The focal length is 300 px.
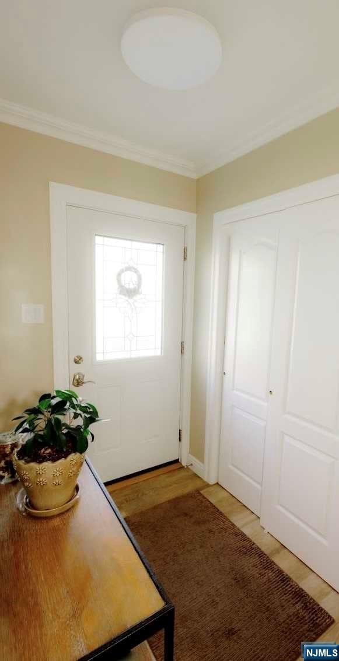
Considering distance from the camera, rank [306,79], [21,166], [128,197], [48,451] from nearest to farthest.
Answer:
1. [48,451]
2. [306,79]
3. [21,166]
4. [128,197]

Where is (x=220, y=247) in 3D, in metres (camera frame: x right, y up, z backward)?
(0.37, 0.61, -2.17)

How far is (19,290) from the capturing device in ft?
5.81

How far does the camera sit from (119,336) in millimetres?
2182

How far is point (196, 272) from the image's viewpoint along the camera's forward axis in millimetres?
2412

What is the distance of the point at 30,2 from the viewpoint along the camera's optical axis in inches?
40.8

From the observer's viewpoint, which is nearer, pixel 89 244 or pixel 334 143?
pixel 334 143

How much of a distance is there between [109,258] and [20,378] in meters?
0.98

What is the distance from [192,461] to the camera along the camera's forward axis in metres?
2.59

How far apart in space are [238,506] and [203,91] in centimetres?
256

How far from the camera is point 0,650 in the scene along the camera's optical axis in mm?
640

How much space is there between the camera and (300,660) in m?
1.22

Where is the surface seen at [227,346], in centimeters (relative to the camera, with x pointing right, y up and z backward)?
(44, -12, -222)

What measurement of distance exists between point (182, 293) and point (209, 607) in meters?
1.92

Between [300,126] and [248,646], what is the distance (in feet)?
8.20

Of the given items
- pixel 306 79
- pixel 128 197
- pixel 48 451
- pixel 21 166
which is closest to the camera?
pixel 48 451

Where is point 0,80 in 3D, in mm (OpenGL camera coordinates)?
(-827, 1220, -1445)

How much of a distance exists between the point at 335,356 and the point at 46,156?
6.53ft

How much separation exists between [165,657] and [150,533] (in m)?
1.14

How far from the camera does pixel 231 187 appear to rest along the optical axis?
205 cm

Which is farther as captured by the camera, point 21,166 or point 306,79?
point 21,166

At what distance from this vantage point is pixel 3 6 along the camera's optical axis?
3.44ft

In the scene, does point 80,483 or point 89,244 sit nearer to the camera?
point 80,483
